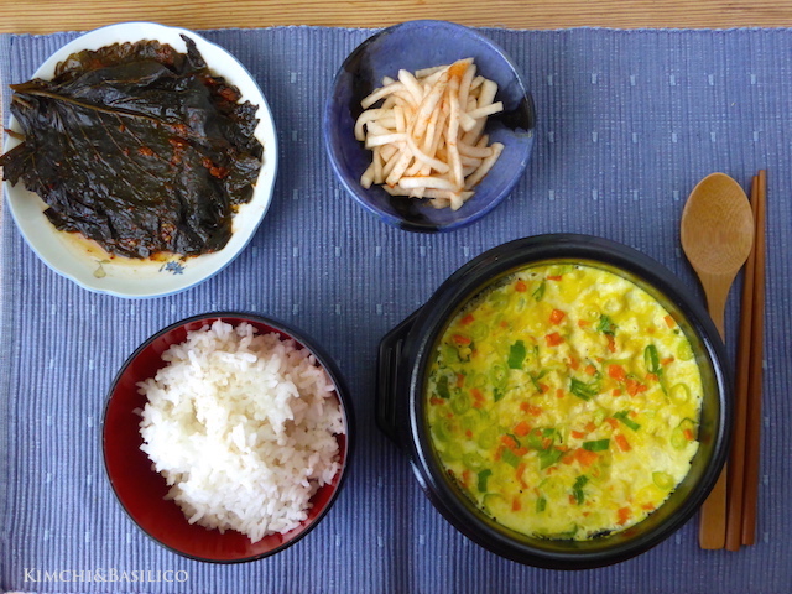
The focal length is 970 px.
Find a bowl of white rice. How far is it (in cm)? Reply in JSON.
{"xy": [227, 436], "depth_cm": 51.1}
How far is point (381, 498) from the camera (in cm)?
57.3
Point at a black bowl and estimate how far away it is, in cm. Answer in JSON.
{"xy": [417, 361], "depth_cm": 47.7}
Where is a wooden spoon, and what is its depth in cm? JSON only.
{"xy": [718, 270], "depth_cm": 56.7}
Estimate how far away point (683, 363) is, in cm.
49.7
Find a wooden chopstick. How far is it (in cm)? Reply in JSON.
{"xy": [740, 391], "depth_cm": 56.5}
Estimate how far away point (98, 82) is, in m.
0.56
